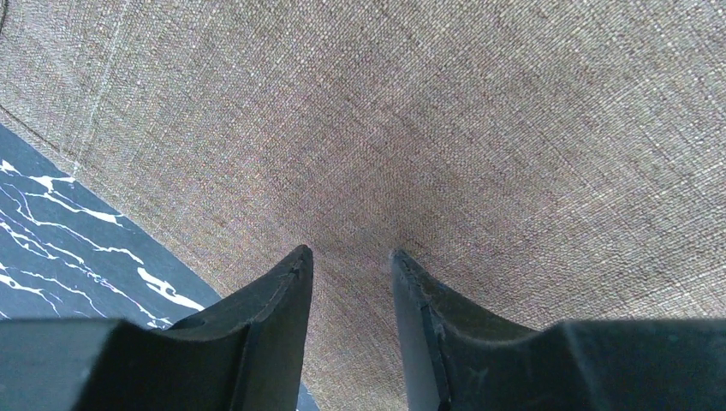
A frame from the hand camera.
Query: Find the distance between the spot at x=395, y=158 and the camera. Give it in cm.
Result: Looks like 12.4cm.
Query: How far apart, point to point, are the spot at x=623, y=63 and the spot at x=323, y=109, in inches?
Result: Best guess: 3.3in.
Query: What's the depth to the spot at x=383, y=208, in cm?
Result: About 13.6cm.
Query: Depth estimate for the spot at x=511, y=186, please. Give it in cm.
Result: The depth is 11.9cm.
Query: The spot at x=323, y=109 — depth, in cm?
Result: 12.0cm, roughly.
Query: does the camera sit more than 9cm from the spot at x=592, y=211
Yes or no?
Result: yes
